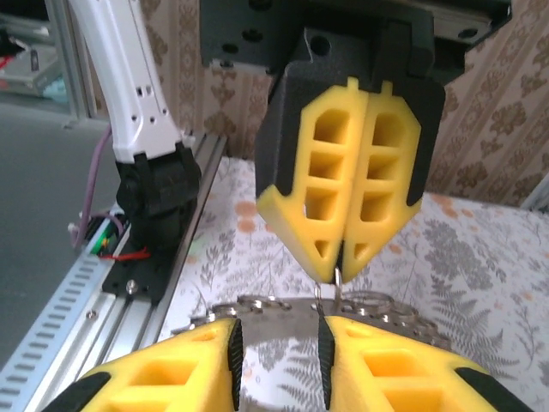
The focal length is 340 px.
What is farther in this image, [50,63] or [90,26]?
[50,63]

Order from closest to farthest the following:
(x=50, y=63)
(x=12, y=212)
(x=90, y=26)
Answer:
(x=90, y=26) < (x=12, y=212) < (x=50, y=63)

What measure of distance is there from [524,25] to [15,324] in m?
0.840

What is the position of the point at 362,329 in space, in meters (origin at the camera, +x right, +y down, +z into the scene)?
(0.021, 0.030, 0.080)

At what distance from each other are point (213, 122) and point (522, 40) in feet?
1.912

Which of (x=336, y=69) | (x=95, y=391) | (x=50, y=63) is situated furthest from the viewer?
(x=50, y=63)

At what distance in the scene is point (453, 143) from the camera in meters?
0.702

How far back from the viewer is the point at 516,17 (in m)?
0.551

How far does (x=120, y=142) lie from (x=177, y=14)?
0.347 meters

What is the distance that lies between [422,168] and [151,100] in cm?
31.3

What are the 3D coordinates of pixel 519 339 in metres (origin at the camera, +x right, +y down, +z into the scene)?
(0.325, 0.179, 0.443)

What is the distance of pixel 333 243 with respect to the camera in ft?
0.354

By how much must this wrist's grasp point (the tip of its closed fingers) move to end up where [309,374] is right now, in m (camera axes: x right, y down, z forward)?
(0.034, 0.148, 0.269)

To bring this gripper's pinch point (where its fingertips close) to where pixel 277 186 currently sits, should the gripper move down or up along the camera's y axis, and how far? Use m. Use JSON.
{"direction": "up", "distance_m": 0.041}

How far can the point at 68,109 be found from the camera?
0.688m

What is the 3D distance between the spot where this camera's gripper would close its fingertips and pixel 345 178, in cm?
4.9

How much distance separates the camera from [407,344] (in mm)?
72

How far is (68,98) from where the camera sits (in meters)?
0.657

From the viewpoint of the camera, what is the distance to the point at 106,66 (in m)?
0.322

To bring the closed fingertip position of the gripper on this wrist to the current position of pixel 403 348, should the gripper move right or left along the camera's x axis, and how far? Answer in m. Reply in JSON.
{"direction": "right", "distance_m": 0.026}

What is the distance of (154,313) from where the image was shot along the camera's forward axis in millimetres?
386

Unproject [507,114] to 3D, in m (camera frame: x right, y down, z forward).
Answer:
(0.455, -0.180, 0.654)

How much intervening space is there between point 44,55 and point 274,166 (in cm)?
89.9

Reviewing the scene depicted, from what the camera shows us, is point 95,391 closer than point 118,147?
Yes

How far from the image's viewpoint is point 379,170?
0.113 metres

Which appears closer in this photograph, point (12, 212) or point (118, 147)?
point (118, 147)

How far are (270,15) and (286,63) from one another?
0.024m
